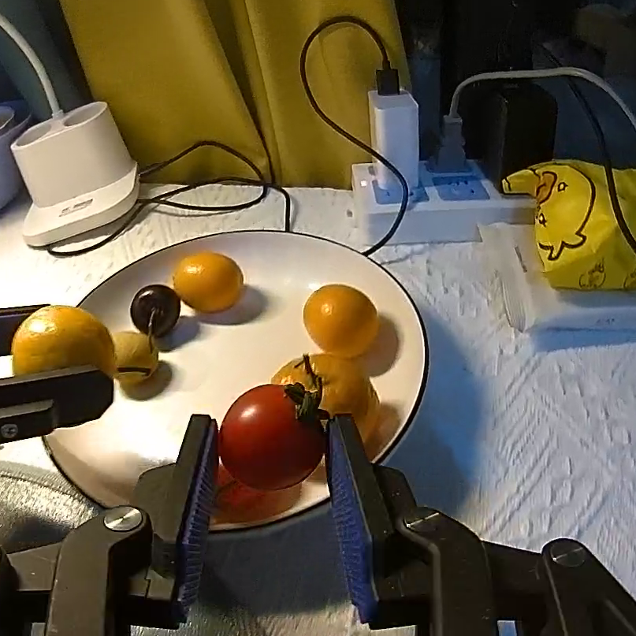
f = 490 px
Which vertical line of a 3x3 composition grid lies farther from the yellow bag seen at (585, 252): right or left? left
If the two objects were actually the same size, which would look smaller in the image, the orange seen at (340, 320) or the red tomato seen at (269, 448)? the orange
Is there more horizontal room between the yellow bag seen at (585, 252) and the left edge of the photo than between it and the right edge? yes
